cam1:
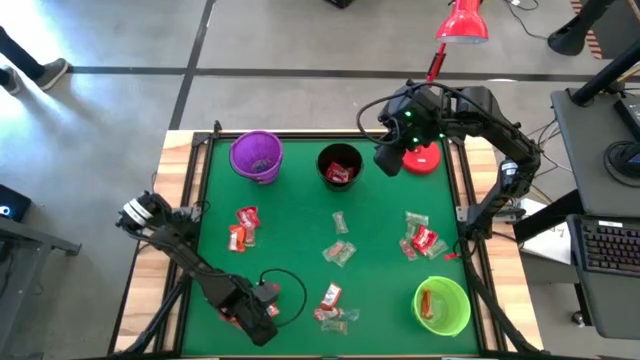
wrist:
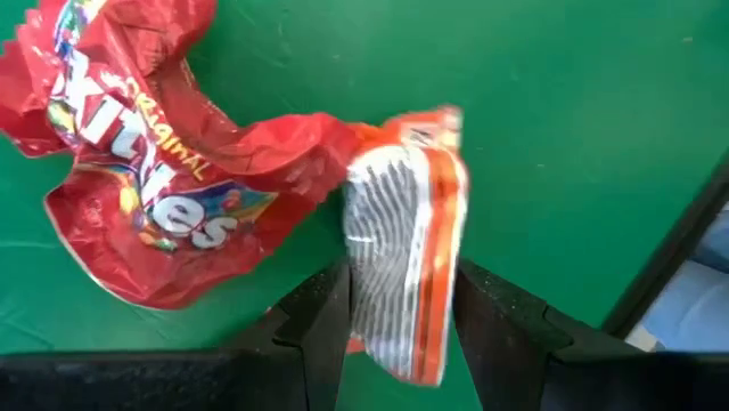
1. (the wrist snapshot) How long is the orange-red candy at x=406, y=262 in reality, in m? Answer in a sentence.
That's around 0.069 m.
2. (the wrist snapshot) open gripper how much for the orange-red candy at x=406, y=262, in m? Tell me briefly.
About 0.030 m across.
